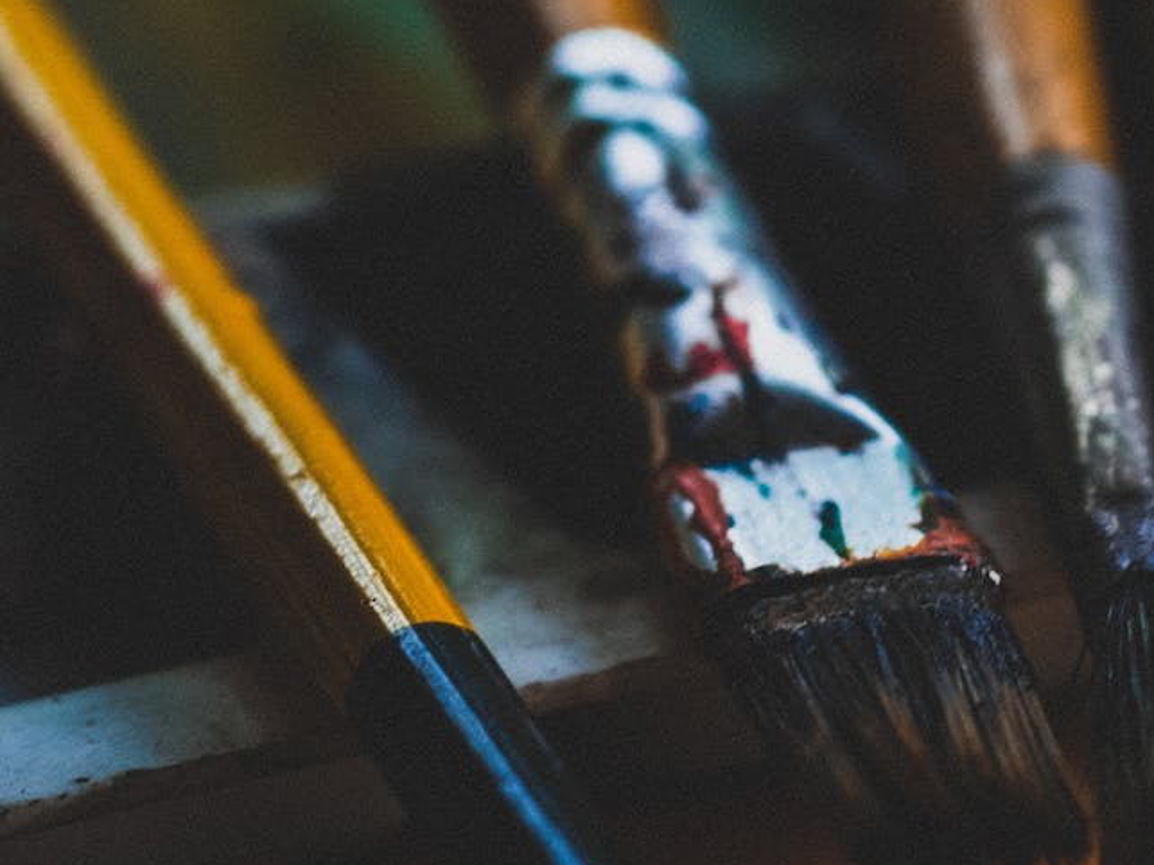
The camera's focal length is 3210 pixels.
<question>Guess how far the metal ferrule near x=720, y=338 is from the lens.</question>
<answer>I'd estimate 7.0 inches.</answer>
<question>How long is it, the metal ferrule near x=720, y=338?</question>
<answer>I'd put the metal ferrule near x=720, y=338 at 1.3 inches.</answer>
<question>what depth is the paintbrush near x=1018, y=122 at</question>
<answer>About 7.7 inches.</answer>
<question>Estimate how far from the lens the thin brush handle near x=164, y=314 is.</question>
<answer>I'd say 7.2 inches.</answer>
